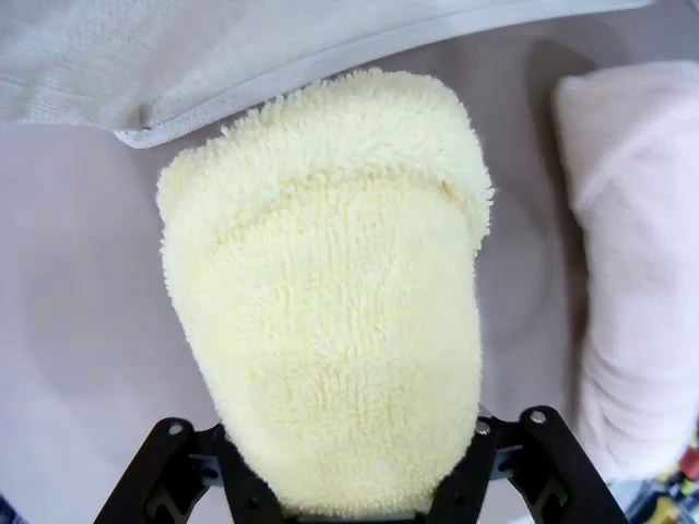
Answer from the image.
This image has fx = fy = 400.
Q1. Measure the straight-line distance from point (109, 483) to point (519, 165). (in inches) Roughly is fine. Digits only.
A1. 12

Q2. distance camera point (109, 483)
(in inches) Roughly is fine. Digits only.
A2. 8

Q3. Quick check: how far is point (127, 252) from point (249, 258) in inches? Roughly is fine. Digits only.
A3. 5

Q4. Does point (425, 461) lie beyond 2.2 in of the camera? True or false?
A4. True

Q5. Roughly how much farther back than point (249, 258) is point (519, 165) in inches? Roughly is fine. Digits only.
A5. 3

Q6. What's the camera's distance to point (127, 252) in inches? Roughly is fine. Digits only.
A6. 6

